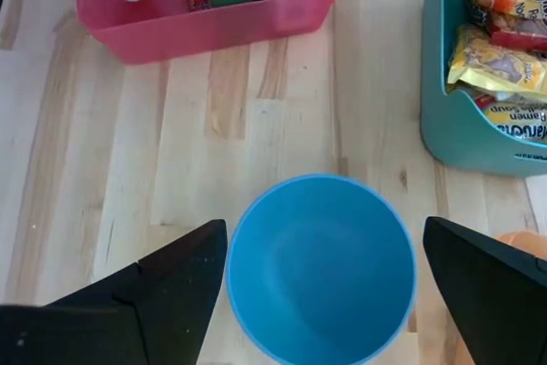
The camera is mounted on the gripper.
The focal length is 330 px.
In the gripper's own coordinates, how far up or down is the blue bowl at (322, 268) from its approach axis? A rough figure will do.
Answer:
It's 134 millimetres down.
How far is the packet at (508, 71) from where the fingertips are? A rough figure will do.
Answer:
Approximately 296 millimetres.
How far forward until the jaws are level with the blue bowl? A rough figure will do.
Answer:
Around 171 millimetres to go.
